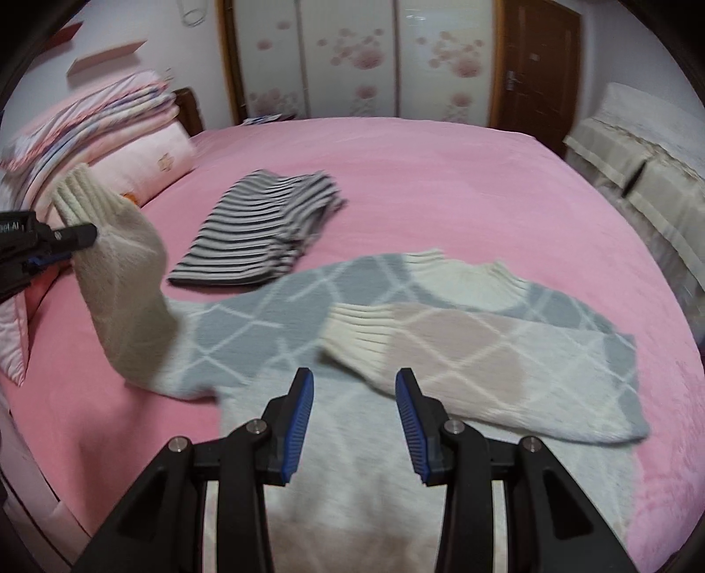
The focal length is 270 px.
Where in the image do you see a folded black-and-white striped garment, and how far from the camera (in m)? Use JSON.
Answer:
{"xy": [260, 229], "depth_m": 0.400}

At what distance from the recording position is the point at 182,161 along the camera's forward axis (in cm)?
71.1

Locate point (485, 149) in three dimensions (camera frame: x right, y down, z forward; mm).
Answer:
(470, -554, 767)

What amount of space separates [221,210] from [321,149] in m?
0.507

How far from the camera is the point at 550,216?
443mm

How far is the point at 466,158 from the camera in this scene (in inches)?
26.72

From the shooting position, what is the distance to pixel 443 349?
0.253 meters

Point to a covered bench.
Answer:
(651, 176)

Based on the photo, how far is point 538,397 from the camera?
0.205 m

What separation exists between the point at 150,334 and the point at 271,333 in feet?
0.597

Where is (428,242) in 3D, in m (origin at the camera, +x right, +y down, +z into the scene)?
(0.112, -0.094, 0.390)

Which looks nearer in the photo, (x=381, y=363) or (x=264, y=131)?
(x=381, y=363)

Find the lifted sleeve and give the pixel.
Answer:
[118,282]

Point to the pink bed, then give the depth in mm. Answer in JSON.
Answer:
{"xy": [440, 185], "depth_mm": 532}

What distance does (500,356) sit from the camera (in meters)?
0.241

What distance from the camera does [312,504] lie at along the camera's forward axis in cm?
17.1

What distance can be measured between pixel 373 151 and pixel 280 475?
0.842m

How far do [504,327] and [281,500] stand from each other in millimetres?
279

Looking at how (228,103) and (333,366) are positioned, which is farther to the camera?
(228,103)

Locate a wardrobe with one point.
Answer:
(352, 57)

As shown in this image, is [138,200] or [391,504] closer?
[391,504]

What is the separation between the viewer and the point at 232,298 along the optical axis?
1.082ft
